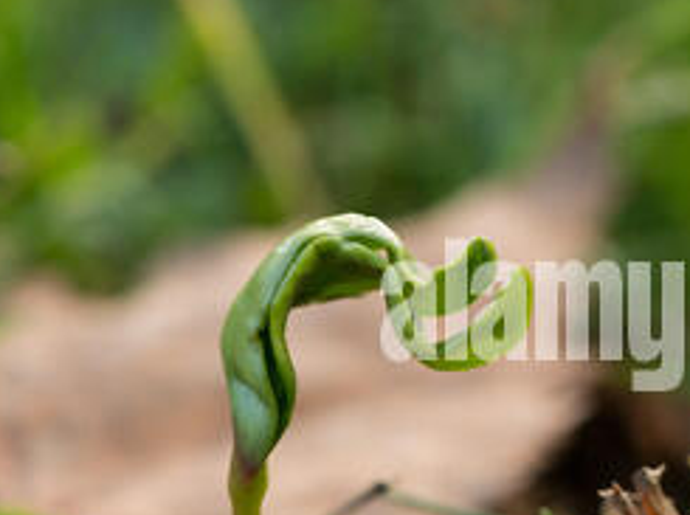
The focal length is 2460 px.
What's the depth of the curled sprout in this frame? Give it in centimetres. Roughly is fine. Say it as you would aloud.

twenty-two centimetres

